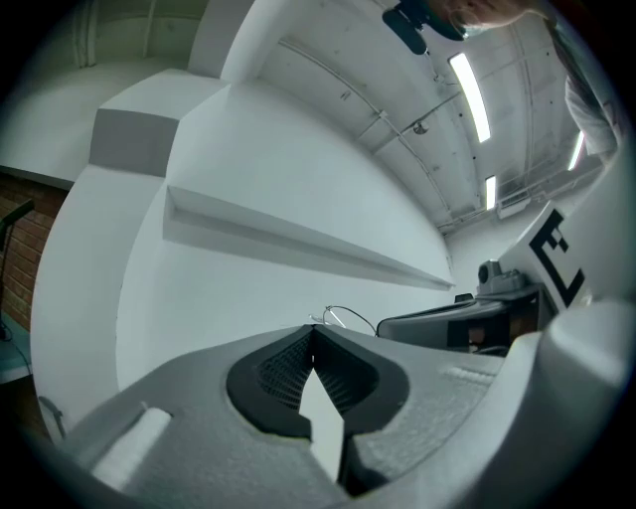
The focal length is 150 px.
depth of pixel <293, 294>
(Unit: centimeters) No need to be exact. 70 cm.
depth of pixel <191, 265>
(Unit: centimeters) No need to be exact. 48 cm.
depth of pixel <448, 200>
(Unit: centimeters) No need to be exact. 263 cm.
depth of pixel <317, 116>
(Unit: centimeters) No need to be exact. 123 cm.
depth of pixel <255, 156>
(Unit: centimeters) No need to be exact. 63 cm.
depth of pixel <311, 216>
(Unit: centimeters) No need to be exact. 71 cm.
